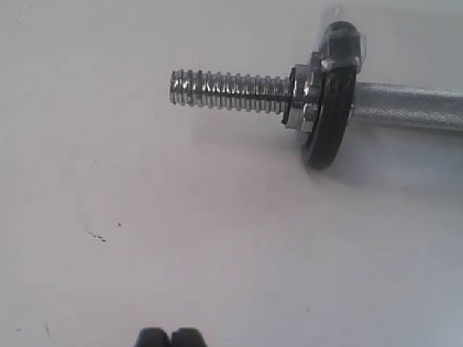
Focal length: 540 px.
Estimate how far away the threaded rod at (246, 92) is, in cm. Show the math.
Real span ≈ 7.8 cm
Opposite edges: (171, 86), (289, 96)
Apparent span = √((289 − 171)² + (96 − 86)²) = 118 px
Distance = focal length × real span ÷ apparent span = 540 × 7.8 ÷ 118 = 35.7 cm
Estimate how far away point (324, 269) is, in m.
0.303
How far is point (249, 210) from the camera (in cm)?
33.8
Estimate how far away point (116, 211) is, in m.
0.338
